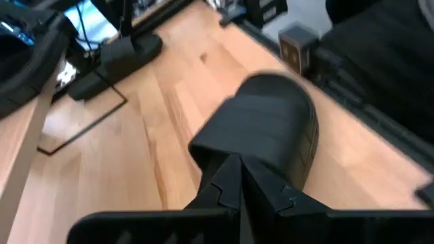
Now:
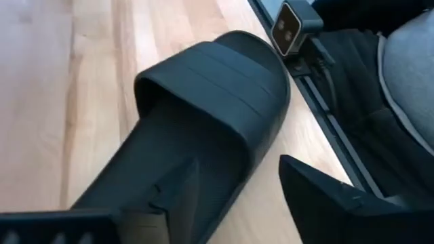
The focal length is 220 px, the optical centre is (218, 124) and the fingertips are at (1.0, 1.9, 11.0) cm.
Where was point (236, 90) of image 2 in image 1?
[259, 128]
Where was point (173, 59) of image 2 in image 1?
[208, 124]
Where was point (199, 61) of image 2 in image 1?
[226, 118]
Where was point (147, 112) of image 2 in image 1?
[205, 167]
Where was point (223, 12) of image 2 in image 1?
[240, 61]
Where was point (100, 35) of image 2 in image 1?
[161, 121]
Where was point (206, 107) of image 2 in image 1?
[240, 150]
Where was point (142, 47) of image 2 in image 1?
[190, 118]
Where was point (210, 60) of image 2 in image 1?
[235, 113]
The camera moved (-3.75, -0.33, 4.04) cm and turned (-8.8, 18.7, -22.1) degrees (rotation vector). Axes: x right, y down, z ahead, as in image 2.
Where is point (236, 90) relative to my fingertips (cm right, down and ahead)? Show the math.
Same point in image 1: (259, 128)
Lens distortion: small
With the camera's turn undone = (259, 128) rotated by (8.8, -18.7, 22.1) degrees = (190, 96)
Shift in x = 190 - 236 = -46 px
Pixels from centre = 190 - 218 = -28 px
Depth = (focal length * move right - pixels from centre * move ahead) / shift = (220 * (-3.75) - (-28) * 4.04) / (-46) = (-825 - (-113.12)) / (-46) = -711.88 / (-46) = 15.5 cm
Right of the camera = (x - centre x) * depth / focal length = (236 - 218) * 15.5 / 220 = 1.3 cm
Down from the camera = (y - centre y) * depth / focal length = (90 - 124) * 15.5 / 220 = -2.4 cm
Offset = (right, down, depth) - fingertips = (1.3, -2.4, 15.5) - (1.0, 1.9, 11.0) = (0.3, -4.3, 4.5) cm
Between the fingers? no
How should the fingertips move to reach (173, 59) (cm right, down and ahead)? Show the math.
Same point in image 1: (208, 124)
Lens distortion: small
With the camera's turn undone = (208, 124) rotated by (8.8, -18.7, 22.1) degrees = (141, 71)
Shift in x = 141 - 173 = -32 px
Pixels from centre = 141 - 218 = -77 px
Depth = (focal length * move right - pixels from centre * move ahead) / shift = (220 * (-3.75) - (-77) * 4.04) / (-32) = (-825 - (-311.08)) / (-32) = -513.92 / (-32) = 16.1 cm
Right of the camera = (x - centre x) * depth / focal length = (173 - 218) * 16.1 / 220 = -3.3 cm
Down from the camera = (y - centre y) * depth / focal length = (59 - 124) * 16.1 / 220 = -4.8 cm
Offset = (right, down, depth) - fingertips = (-3.3, -4.8, 16.1) - (1.0, 1.9, 11.0) = (-4.3, -6.7, 5.1) cm
Between the fingers? no
